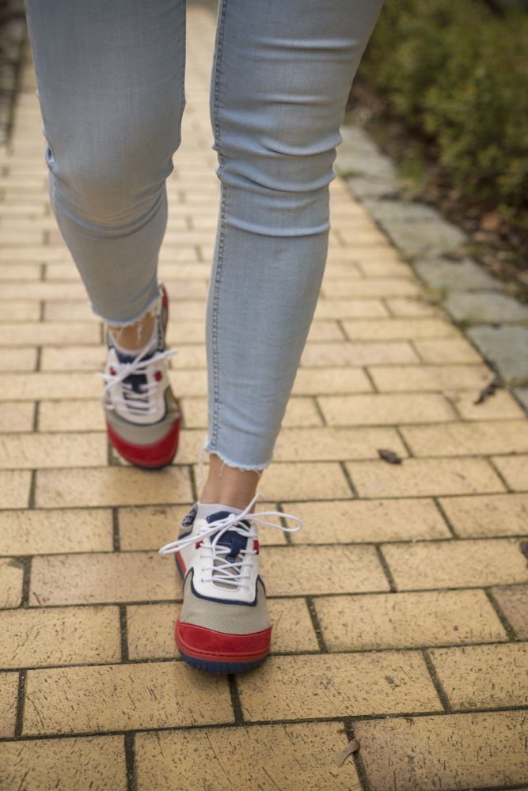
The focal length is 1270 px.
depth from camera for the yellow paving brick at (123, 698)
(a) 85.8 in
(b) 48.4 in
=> (b) 48.4 in
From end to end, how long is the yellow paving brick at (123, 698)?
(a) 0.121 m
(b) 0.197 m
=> (b) 0.197 m
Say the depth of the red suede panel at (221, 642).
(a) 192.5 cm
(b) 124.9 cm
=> (b) 124.9 cm
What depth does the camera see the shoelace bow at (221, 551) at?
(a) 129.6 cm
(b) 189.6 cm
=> (a) 129.6 cm
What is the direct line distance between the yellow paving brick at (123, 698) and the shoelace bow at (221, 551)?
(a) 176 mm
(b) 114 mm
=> (a) 176 mm
